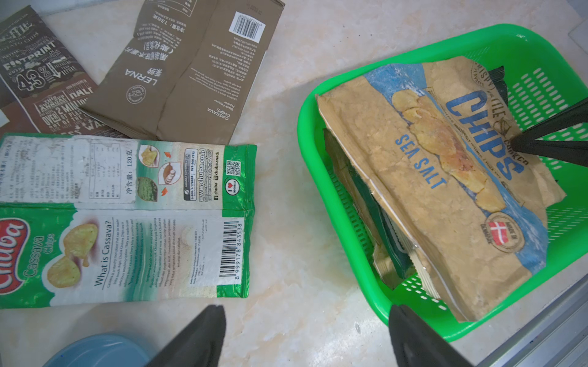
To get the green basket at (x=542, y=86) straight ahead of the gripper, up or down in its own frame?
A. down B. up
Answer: B.
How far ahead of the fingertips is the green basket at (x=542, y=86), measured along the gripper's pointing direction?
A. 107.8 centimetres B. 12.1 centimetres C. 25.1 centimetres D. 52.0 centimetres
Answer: C.
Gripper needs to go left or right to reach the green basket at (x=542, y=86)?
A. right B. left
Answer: A.
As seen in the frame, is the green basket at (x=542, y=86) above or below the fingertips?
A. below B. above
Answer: B.
